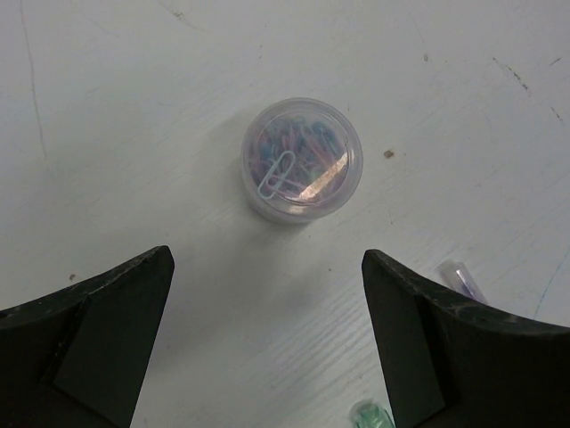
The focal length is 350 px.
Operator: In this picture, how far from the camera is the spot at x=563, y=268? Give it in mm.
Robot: 231 millimetres
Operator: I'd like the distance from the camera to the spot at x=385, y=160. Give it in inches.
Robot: 8.9 inches
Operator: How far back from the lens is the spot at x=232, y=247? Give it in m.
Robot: 0.212 metres
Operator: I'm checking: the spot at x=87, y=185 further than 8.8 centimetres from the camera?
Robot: yes
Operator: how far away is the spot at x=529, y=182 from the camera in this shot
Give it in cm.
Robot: 23.4 centimetres
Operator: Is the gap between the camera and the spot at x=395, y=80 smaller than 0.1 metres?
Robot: no
